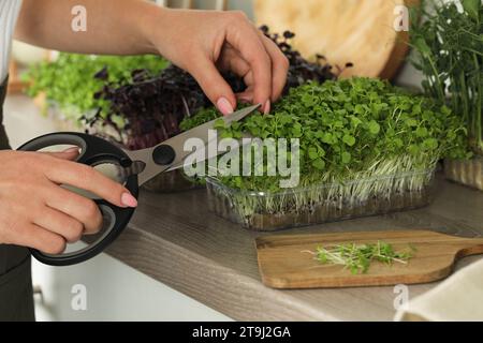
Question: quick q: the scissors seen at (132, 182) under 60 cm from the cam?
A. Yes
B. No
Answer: B.

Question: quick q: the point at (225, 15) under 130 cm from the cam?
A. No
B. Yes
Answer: B.

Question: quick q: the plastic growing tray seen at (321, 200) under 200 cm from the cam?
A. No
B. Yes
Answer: B.

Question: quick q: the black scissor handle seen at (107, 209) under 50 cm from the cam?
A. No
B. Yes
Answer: A.

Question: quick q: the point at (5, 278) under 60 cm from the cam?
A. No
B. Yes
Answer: A.

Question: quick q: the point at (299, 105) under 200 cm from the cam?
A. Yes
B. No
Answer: A.

